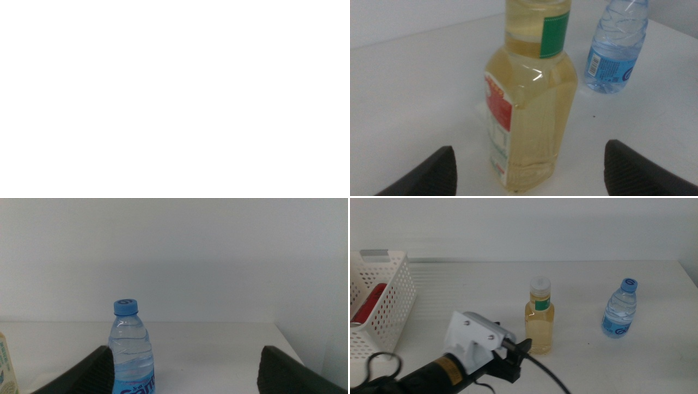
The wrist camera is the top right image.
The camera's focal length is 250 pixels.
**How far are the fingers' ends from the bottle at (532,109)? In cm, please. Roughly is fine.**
Roughly 7 centimetres.

